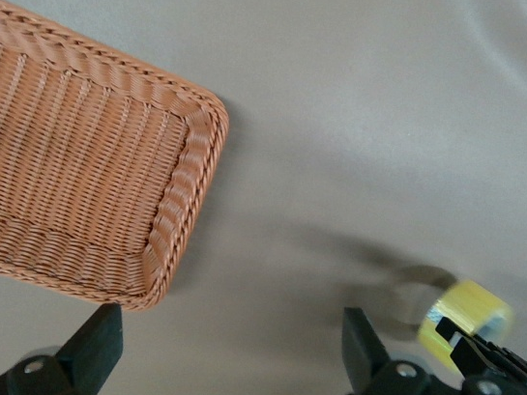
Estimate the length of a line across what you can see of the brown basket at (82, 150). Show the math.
Real size ≈ 24.5 cm
Opposite edges: (2, 273), (91, 40)
Size in the image = sqrt((91 - 2)^2 + (273 - 40)^2) = 249 px
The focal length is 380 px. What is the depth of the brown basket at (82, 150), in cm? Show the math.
Depth = focal length * real size / size in the image = 380 * 24.5 / 249 = 37.4 cm
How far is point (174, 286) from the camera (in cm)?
46.6
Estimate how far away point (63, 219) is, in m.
0.422
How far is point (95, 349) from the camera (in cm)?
12.6
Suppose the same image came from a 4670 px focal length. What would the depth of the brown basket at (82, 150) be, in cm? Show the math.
Depth = focal length * real size / size in the image = 4670 * 24.5 / 249 = 459.5 cm
